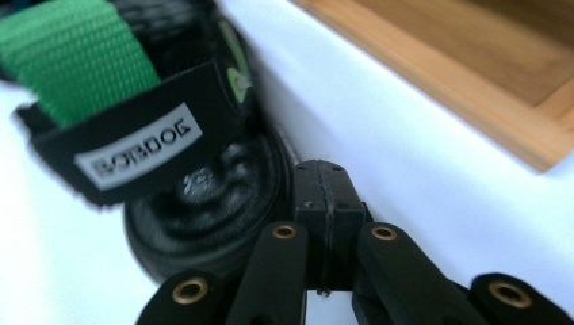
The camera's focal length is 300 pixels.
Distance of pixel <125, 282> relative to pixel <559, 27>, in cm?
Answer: 26 cm.
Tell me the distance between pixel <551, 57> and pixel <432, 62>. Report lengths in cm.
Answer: 6 cm.
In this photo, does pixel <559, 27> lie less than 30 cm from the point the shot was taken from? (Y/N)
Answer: Y.
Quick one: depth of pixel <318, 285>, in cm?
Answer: 8 cm.
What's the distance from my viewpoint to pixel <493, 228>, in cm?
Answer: 12 cm.
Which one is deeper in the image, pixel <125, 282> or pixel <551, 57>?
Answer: Pixel <551, 57>.
